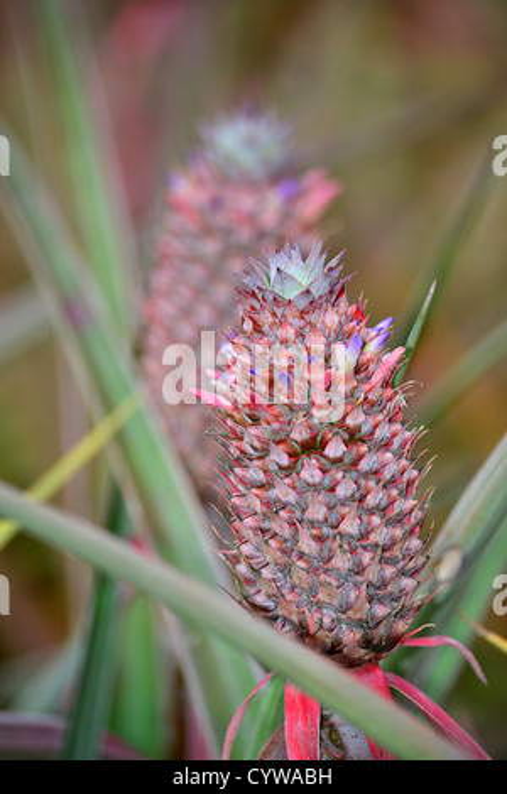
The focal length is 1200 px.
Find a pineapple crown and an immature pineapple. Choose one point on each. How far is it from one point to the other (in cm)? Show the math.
Pineapple crown: pixel (296, 274), depth ~ 36.6 cm
Immature pineapple: pixel (318, 462), depth ~ 36.0 cm
Difference in the image plane ~ 5.7 cm
Depth difference = 36.6 - 36.0 = 0.6 cm
Straight-line distance = sqrt(difference in the image plane**2 + depth difference**2) = sqrt(5.7**2 + 0.6**2) = 5.7 cm
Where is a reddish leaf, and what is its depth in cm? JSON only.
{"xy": [436, 715], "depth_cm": 37.3}
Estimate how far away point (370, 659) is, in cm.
37.5
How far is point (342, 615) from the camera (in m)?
0.364
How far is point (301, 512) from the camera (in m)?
0.364
